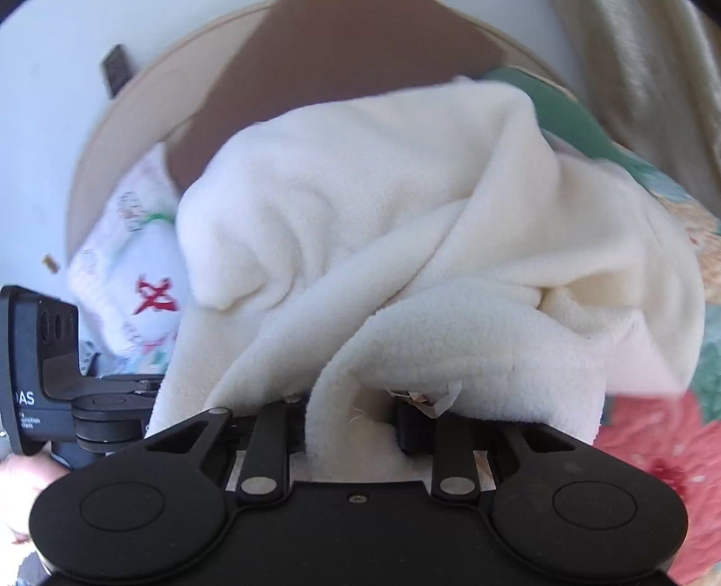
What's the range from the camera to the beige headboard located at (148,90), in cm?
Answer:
54 cm
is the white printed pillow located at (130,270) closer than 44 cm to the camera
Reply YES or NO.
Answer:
NO
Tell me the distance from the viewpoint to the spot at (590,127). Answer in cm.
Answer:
28 cm
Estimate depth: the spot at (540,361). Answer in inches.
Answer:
3 in
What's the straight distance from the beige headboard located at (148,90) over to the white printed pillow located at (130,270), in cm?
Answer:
44 cm
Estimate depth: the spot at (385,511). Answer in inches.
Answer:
2 in
